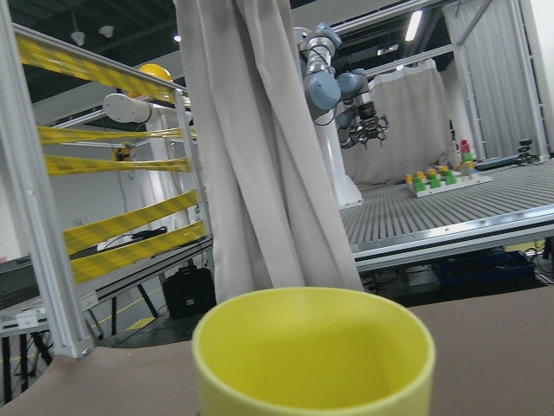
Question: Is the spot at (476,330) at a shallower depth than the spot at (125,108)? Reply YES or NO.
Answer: YES

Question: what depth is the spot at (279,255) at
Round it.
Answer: 37 inches

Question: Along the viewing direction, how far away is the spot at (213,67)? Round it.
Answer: 39 inches

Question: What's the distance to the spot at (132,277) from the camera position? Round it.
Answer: 65 inches

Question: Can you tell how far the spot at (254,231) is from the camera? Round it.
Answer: 40 inches

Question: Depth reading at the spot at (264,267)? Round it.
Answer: 40 inches

